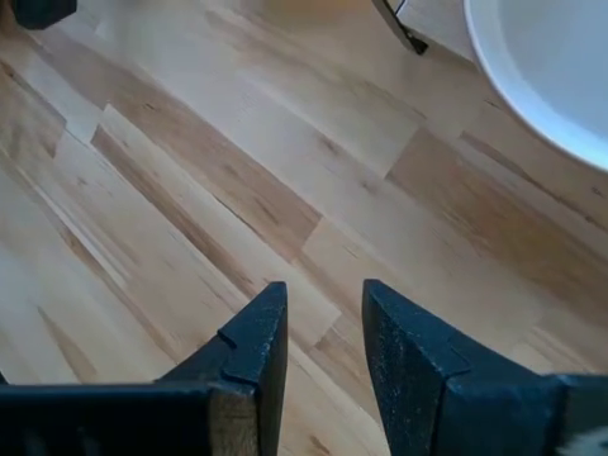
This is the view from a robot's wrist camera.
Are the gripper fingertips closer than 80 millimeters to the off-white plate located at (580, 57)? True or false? false
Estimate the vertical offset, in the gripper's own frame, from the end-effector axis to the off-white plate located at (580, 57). 63 millimeters up
